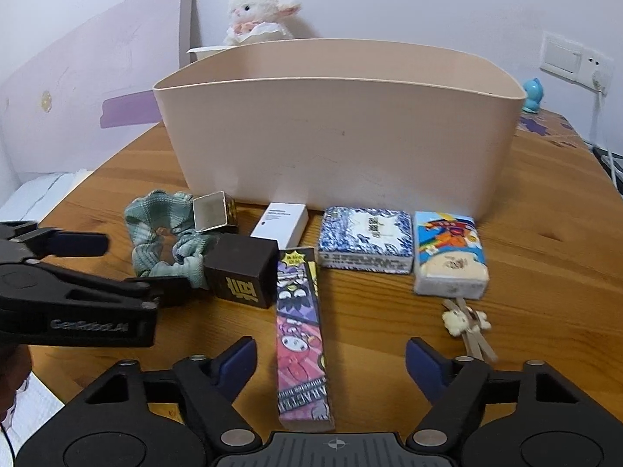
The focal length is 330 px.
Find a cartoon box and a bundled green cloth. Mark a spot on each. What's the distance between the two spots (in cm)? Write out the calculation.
Cartoon box: at (302, 399), depth ≈ 14.6 cm
Bundled green cloth: at (159, 208), depth ≈ 21.6 cm
Offset in the image plane ≈ 15.7 cm
Depth offset = 21.6 − 14.6 = 7.0 cm
Straight-line distance = √(offset in the image plane² + depth offset²) = √(15.7² + 7.0²) = 17.2 cm
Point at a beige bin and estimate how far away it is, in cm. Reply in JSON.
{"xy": [320, 124], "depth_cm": 20.1}
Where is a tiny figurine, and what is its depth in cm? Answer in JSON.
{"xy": [259, 9], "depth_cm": 48.3}
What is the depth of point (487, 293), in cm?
21.8
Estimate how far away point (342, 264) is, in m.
0.230
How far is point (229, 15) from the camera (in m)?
0.503
